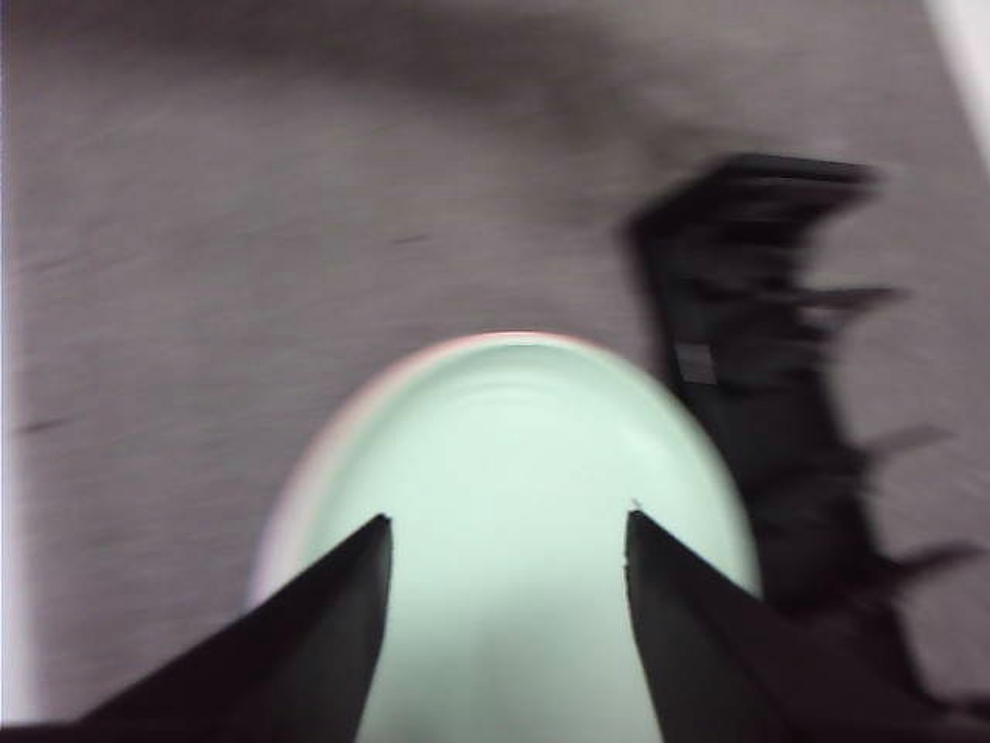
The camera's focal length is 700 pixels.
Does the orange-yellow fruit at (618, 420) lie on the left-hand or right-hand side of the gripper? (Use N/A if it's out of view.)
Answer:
N/A
from the fingertips, is the green plate at (512, 465) under 97 mm away
(Y/N)
(Use N/A if it's out of view.)
Answer:
N
Is the rack at (775, 403) sitting left or right of the fingertips? (Use N/A if it's out of view.)
Answer:
right
